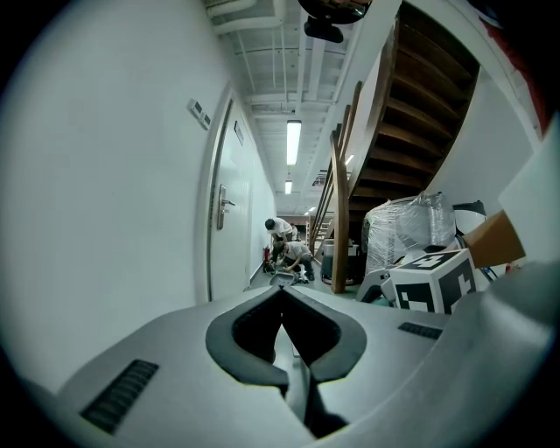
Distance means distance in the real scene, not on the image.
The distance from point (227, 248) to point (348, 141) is 7.6 feet.
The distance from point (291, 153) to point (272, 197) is 5.7 feet.
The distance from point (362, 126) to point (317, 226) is 8.0 feet.
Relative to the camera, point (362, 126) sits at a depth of 5.6 feet.
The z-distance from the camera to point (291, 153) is 8.9 feet.
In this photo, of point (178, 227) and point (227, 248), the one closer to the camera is point (178, 227).
